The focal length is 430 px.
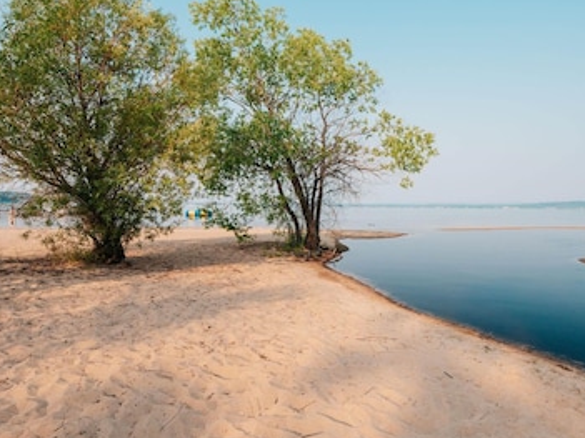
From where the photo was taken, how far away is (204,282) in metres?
14.5

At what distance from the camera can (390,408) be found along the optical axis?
614 centimetres

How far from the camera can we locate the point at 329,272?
19.3 meters

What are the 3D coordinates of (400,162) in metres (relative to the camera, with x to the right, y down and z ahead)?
(5.31, -2.76, 19.92)

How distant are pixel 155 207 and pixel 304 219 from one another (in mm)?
9835

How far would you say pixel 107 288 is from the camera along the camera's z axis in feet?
41.1

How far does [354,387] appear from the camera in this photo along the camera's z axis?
6794 millimetres

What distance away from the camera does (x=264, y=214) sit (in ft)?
78.3

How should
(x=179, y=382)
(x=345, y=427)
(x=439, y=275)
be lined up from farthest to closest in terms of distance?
(x=439, y=275) → (x=179, y=382) → (x=345, y=427)

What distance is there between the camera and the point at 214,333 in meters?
8.97

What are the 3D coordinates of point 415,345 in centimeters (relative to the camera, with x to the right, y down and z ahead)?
(269, 269, 905)

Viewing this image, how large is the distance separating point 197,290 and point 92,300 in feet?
9.05

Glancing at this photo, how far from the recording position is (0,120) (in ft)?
47.2

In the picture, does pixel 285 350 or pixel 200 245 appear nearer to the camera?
pixel 285 350

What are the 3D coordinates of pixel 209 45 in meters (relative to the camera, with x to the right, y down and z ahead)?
(-3.85, -8.42, 21.03)

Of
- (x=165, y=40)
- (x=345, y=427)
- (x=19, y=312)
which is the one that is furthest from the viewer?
(x=165, y=40)

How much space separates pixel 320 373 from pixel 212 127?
421 inches

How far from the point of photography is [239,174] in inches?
865

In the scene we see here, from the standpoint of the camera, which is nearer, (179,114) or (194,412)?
(194,412)

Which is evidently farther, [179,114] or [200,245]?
[200,245]

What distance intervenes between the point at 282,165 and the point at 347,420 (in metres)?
16.8

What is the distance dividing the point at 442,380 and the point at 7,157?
1479 cm

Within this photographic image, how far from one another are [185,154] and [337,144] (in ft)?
27.4
